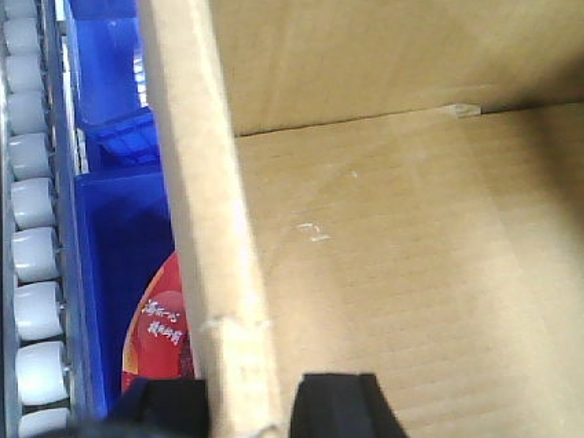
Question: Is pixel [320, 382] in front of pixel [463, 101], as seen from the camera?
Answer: Yep

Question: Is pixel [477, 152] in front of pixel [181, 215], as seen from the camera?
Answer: Nope

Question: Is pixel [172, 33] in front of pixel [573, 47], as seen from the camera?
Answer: Yep

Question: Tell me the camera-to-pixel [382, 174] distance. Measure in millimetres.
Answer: Approximately 343 mm

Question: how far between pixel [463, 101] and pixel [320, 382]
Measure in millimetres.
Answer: Approximately 281 mm

